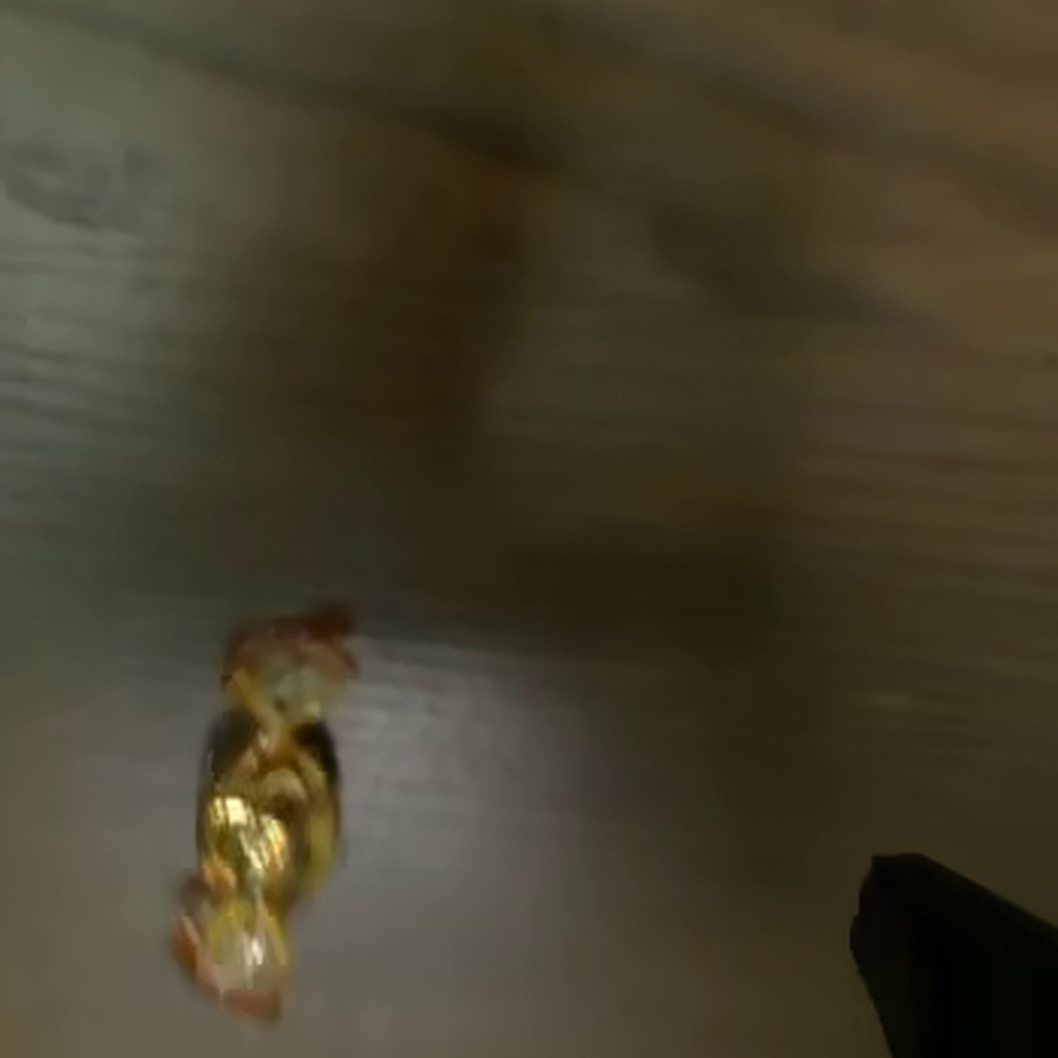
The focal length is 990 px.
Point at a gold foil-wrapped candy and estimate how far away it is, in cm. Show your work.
Position in the image: (266, 812)
Opposite edges: (200, 793), (342, 818)
Size in the image = √((342 - 200)² + (818 - 793)²) = 144 px
Physical size ≈ 2.1 cm
Distance = focal length × physical size / size in the image = 990 × 2.1 / 144 = 14.4 cm
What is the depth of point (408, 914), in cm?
15.8
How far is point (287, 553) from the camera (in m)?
0.141
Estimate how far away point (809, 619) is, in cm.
14.7
